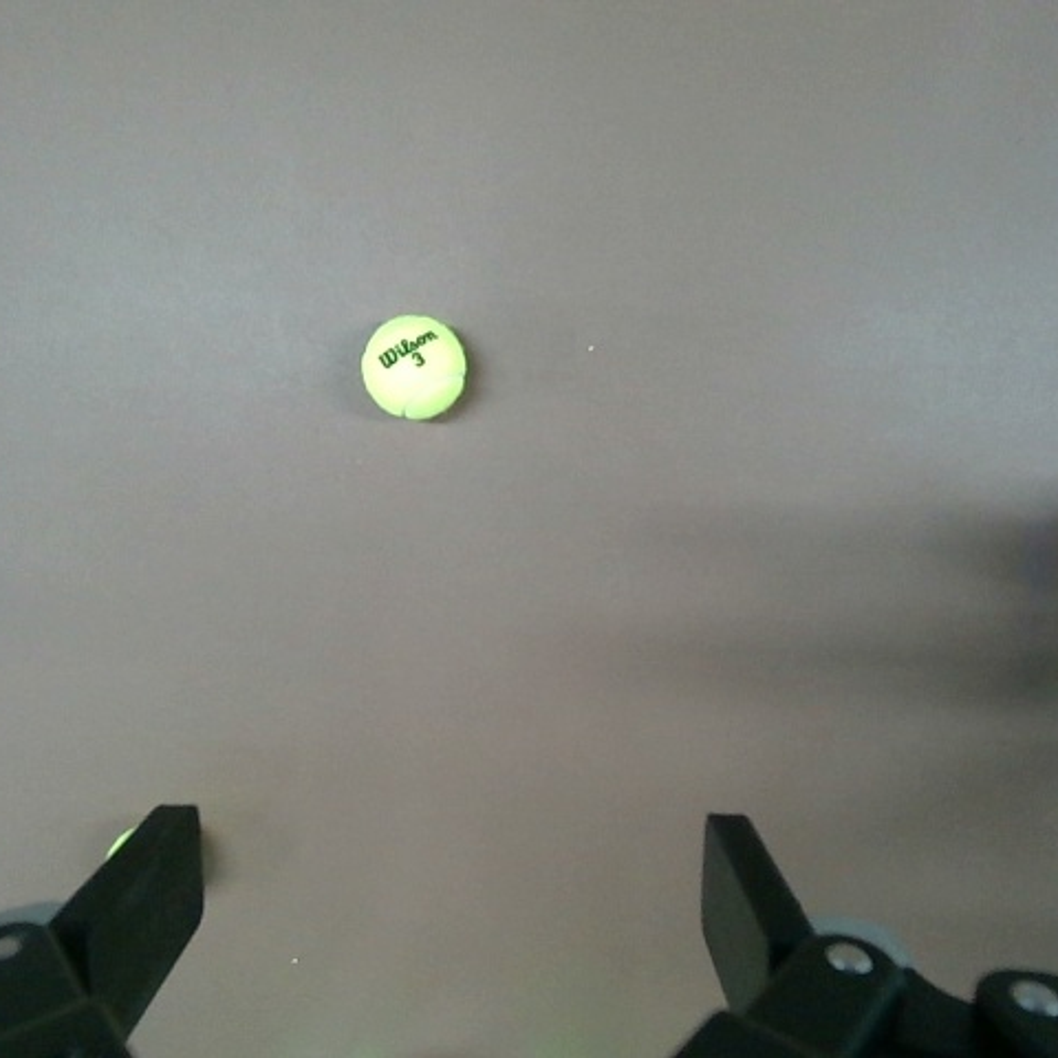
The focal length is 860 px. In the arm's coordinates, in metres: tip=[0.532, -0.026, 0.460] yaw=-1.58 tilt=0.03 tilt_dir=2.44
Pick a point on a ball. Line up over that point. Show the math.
Ball: at (415, 358)
Where the gripper would land: (507, 552)
Offset right in the picture ~ -0.054 m
Offset up in the picture ~ 0.134 m
Picture right, in the arm's axes = (cos(yaw), sin(yaw)) = (cos(-1.58), sin(-1.58)) = (-0.009, -1.000)
Picture up, in the arm's axes = (-sin(yaw), cos(yaw)) = (1.000, -0.009)
Move = offset right * picture right + offset up * picture up = -0.054 * (-0.009, -1.000) + 0.134 * (1.000, -0.009) = (0.134, 0.053) m
Goal = tip + move = (0.532, -0.026) + (0.134, 0.053) = (0.666, 0.027) m
Distance to move = sqrt(0.134**2 + 0.053**2) = 0.144 m
Lined up before the move (within 0.02 m)? 0.144 >= 0.02, so no
